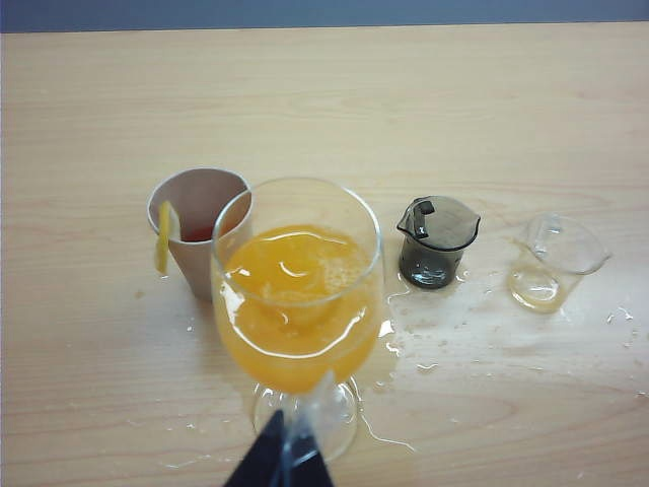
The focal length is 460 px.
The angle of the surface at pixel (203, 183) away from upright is 12°.
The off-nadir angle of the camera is 39°.
